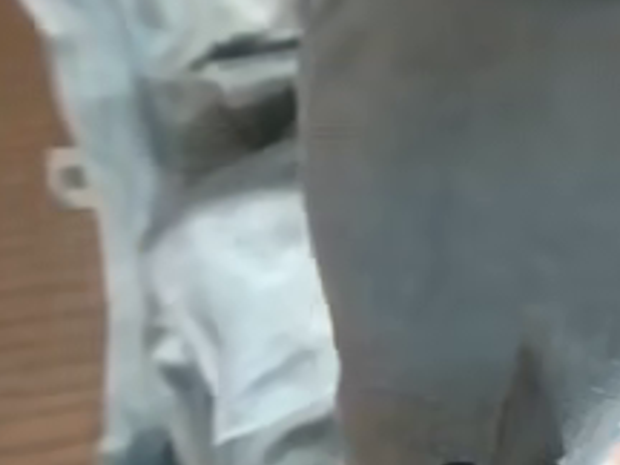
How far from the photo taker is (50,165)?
25.8 centimetres

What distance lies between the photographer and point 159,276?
0.853 ft

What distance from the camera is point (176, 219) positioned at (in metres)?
0.254

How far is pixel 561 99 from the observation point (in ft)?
0.750

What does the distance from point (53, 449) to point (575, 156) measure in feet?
0.552

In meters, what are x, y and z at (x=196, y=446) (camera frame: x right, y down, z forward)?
(-0.030, 0.060, 0.277)

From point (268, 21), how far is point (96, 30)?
0.041 meters

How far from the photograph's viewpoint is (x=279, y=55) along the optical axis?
0.788ft

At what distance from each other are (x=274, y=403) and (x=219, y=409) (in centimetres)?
1.5

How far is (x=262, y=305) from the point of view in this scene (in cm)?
26.0

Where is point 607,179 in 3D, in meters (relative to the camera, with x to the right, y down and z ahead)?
(0.074, -0.013, 0.225)

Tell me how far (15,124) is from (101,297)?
51mm

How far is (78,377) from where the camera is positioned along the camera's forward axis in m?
0.278

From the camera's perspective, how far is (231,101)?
247 millimetres

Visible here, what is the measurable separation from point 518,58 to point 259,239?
0.082 meters

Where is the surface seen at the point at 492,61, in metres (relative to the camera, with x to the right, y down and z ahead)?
(0.046, -0.043, 0.230)

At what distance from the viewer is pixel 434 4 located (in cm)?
23.0
